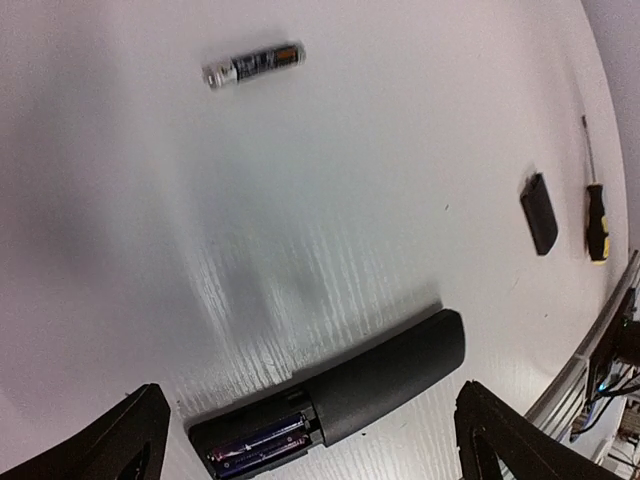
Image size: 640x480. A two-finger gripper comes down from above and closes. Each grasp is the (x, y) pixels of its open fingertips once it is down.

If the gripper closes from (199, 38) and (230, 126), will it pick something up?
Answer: Yes

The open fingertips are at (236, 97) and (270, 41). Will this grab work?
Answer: No

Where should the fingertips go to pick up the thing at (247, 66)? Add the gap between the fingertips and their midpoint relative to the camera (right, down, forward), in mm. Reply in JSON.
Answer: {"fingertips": [[241, 35], [270, 101]], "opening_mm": 33, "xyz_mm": [-23, -70, 130]}

